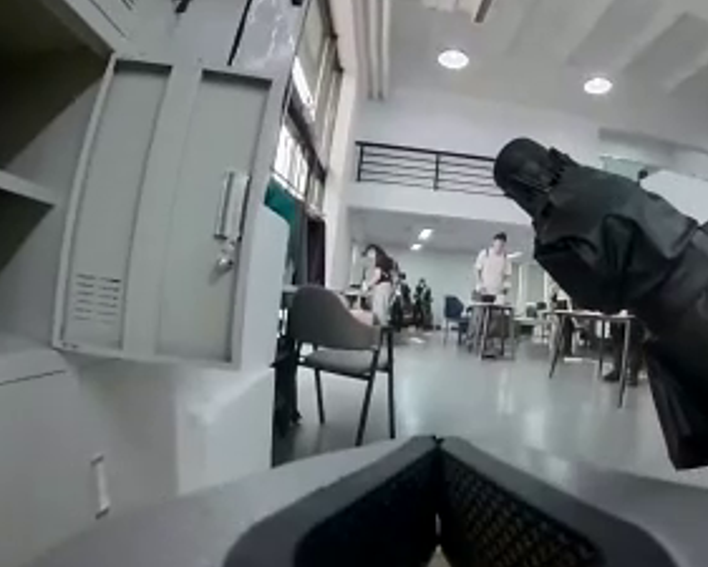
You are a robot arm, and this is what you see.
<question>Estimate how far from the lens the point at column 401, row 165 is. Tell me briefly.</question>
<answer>Depth: 547.5 centimeters.</answer>
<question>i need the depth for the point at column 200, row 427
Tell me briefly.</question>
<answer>81.0 centimeters, roughly.</answer>
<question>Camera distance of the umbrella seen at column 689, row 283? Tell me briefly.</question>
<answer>Looks like 12.6 centimeters.</answer>
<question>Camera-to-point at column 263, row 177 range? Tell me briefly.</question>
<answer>Close to 51.6 centimeters.</answer>
